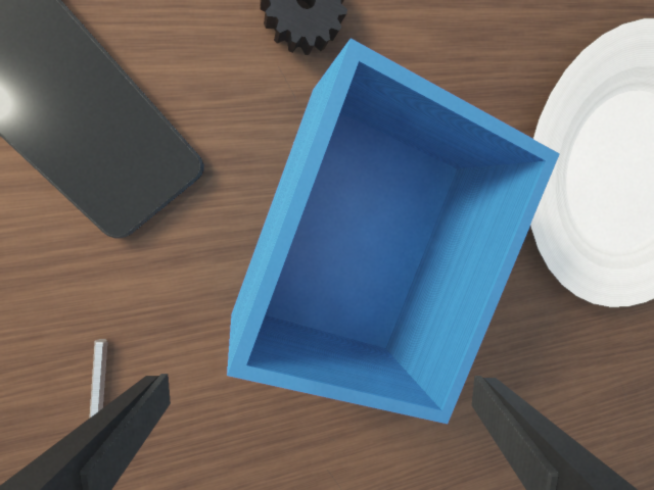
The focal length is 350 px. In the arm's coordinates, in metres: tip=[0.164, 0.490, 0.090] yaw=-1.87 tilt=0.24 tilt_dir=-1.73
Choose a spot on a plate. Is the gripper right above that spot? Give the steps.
Plate: at (602, 170)
Going straight down, the gripper lands at: (277, 278)
Offset right in the picture ~ 0.284 m
Offset up in the picture ~ 0.083 m
Picture right, in the arm's axes = (cos(yaw), sin(yaw)) = (cos(-1.87), sin(-1.87)) = (-0.295, -0.956)
Picture up, in the arm's axes = (-sin(yaw), cos(yaw)) = (0.956, -0.295)
Move = offset right * picture right + offset up * picture up = 0.284 * (-0.295, -0.956) + 0.083 * (0.956, -0.295) = (-0.004, -0.296) m
Goal = tip + move = (0.164, 0.490) + (-0.004, -0.296) = (0.160, 0.194) m
Distance to move = sqrt((-0.004)**2 + (-0.296)**2) = 0.296 m
Lined up (within 0.02 m)? 0.296 >= 0.02, so no
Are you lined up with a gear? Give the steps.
Gear: at (304, 21)
Going straight down, the gripper lands at: (277, 278)
Offset right in the picture ~ 0.016 m
Offset up in the picture ~ 0.166 m
Picture right, in the arm's axes = (cos(yaw), sin(yaw)) = (cos(-1.87), sin(-1.87)) = (-0.295, -0.956)
Picture up, in the arm's axes = (-sin(yaw), cos(yaw)) = (0.956, -0.295)
Move = offset right * picture right + offset up * picture up = 0.016 * (-0.295, -0.956) + 0.166 * (0.956, -0.295) = (0.154, -0.064) m
Goal = tip + move = (0.164, 0.490) + (0.154, -0.064) = (0.318, 0.426) m
Distance to move = sqrt(0.154**2 + (-0.064)**2) = 0.167 m
Lined up (within 0.02 m)? 0.167 >= 0.02, so no
